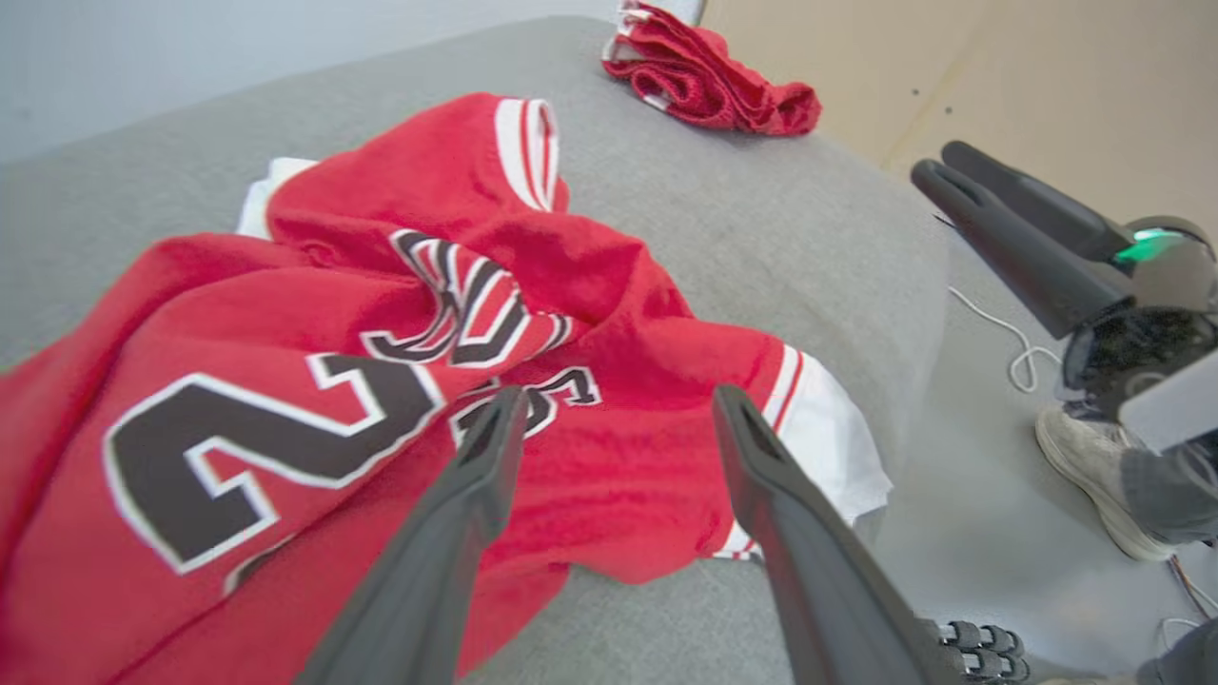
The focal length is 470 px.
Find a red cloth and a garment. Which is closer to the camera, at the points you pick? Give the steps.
Red cloth: at (666, 55), depth ≈ 36.3 cm
Garment: at (234, 424), depth ≈ 12.2 cm
Comparison: 12.2 < 36.3
Answer: garment
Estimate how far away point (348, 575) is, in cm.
13.0
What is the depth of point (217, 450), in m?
0.120
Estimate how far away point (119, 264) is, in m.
0.189
